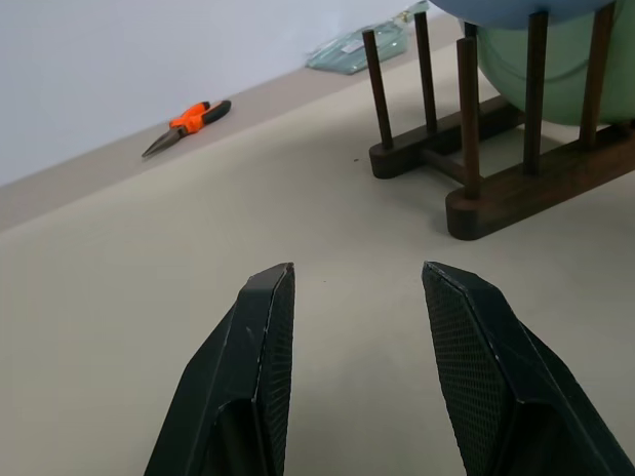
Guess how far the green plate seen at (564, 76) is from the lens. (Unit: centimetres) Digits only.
22.1

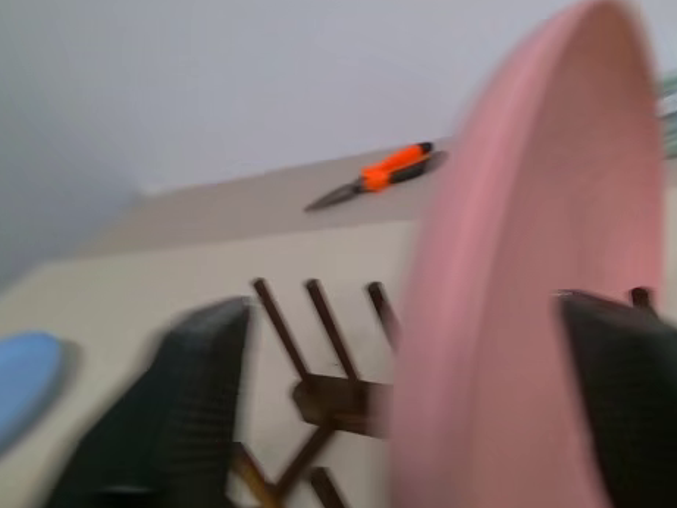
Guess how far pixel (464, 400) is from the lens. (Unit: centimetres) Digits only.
9.2

